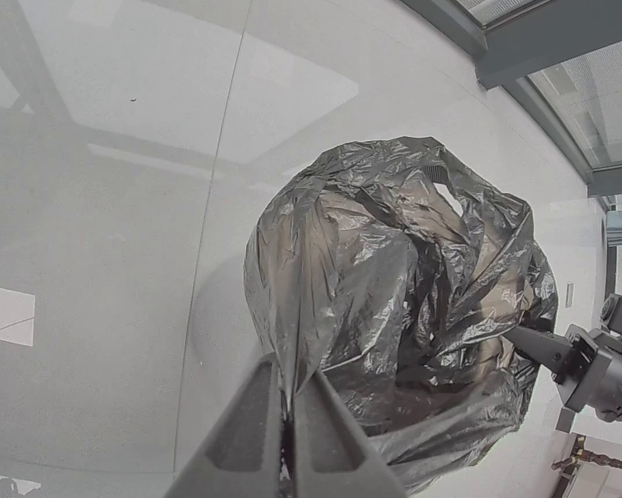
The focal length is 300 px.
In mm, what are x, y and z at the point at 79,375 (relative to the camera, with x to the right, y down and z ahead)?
(-259, 156, 277)

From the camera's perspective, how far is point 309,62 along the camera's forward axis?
1.349 ft

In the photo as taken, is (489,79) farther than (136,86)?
Yes

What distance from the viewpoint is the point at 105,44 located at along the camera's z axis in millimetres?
257

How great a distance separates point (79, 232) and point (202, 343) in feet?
0.641

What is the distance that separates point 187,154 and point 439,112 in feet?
1.750

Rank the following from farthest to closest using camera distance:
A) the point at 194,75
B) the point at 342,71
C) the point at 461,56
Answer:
the point at 461,56
the point at 342,71
the point at 194,75

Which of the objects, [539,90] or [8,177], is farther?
[539,90]

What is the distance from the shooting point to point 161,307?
1.066 feet

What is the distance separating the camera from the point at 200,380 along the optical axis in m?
0.355

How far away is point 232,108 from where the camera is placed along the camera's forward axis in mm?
352

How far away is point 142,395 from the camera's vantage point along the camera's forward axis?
31.7 centimetres

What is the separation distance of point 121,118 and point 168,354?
287mm

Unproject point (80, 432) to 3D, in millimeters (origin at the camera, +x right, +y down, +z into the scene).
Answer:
(-268, 237, 277)

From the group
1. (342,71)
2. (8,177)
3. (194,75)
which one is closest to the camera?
(8,177)

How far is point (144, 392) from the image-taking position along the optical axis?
318 mm

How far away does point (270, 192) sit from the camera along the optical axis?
0.391 meters

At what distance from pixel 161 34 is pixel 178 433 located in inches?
20.51

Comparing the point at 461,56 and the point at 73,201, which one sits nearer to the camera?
the point at 73,201

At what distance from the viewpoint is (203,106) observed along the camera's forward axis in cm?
33.2

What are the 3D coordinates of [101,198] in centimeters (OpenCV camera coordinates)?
(-23.0, -5.0, 28.0)

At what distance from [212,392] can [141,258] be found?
0.640ft

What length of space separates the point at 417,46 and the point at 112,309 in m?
0.736
